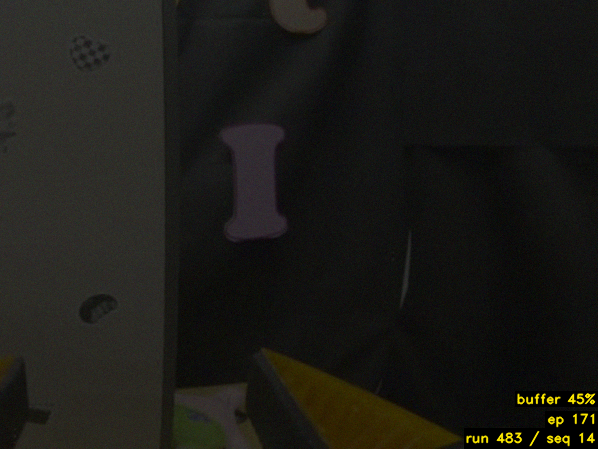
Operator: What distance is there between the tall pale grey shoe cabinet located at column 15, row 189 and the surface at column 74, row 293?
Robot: ~14.8 centimeters.
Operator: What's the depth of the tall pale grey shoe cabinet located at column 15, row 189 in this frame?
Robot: ~41.3 centimeters.
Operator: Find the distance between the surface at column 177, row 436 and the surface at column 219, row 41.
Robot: ~96.3 centimeters.
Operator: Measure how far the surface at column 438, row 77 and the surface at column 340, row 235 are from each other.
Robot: ~53.1 centimeters.
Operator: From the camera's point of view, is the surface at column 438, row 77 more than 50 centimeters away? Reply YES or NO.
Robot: YES.
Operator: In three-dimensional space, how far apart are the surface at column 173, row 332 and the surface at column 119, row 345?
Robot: ~6.7 centimeters.
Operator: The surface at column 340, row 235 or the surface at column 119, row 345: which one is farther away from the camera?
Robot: The surface at column 340, row 235.
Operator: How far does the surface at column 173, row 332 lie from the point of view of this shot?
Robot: ~54.7 centimeters.
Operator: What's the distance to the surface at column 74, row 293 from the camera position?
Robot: ~47.0 centimeters.
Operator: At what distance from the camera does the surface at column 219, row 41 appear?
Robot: ~103.9 centimeters.
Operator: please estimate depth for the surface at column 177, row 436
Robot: ~70.4 centimeters.
